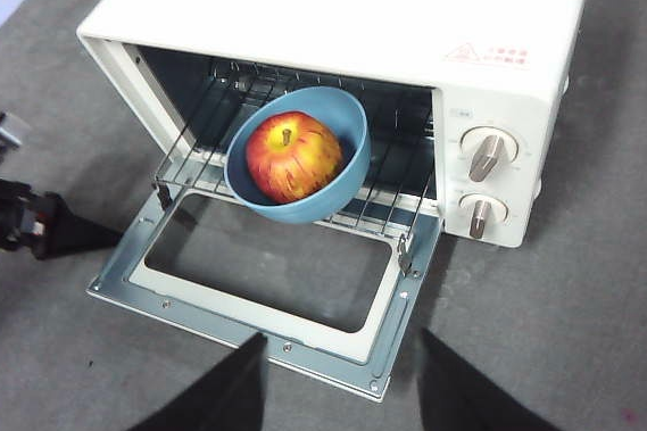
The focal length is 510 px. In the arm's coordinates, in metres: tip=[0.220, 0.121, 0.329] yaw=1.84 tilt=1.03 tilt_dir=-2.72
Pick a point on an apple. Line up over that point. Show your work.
Apple: pixel (293, 158)
Where the gripper would land: below the image
Error right in the image ≈ -0.073 m
Error up in the image ≈ 0.219 m
Image right, in the arm's axes = (cos(yaw), sin(yaw)) = (cos(1.84), sin(1.84)) = (-0.266, 0.964)
Image up, in the arm's axes = (-sin(yaw), cos(yaw)) = (-0.964, -0.266)
Move = error right * image right + error up * image up = -0.073 * (-0.266, 0.964) + 0.219 * (-0.964, -0.266) = (-0.192, -0.129) m
Goal = tip + move = (0.220, 0.121) + (-0.192, -0.129) = (0.028, -0.008) m
Length of the move = sqrt((-0.192)^2 + (-0.129)^2) = 0.231 m
Already lined up (within 0.02 m)? 0.231 >= 0.02, so no
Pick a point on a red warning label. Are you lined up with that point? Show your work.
Red warning label: pixel (489, 56)
Where the gripper would land: below the image
Error right in the image ≈ 0.069 m
Error up in the image ≈ 0.215 m
Image right, in the arm's axes = (cos(yaw), sin(yaw)) = (cos(1.84), sin(1.84)) = (-0.266, 0.964)
Image up, in the arm's axes = (-sin(yaw), cos(yaw)) = (-0.964, -0.266)
Move = error right * image right + error up * image up = 0.069 * (-0.266, 0.964) + 0.215 * (-0.964, -0.266) = (-0.226, 0.009) m
Goal = tip + move = (0.220, 0.121) + (-0.226, 0.009) = (-0.006, 0.130) m
Length of the move = sqrt((-0.226)^2 + 0.009^2) = 0.226 m
Lined up (within 0.02 m)? 0.226 >= 0.02, so no
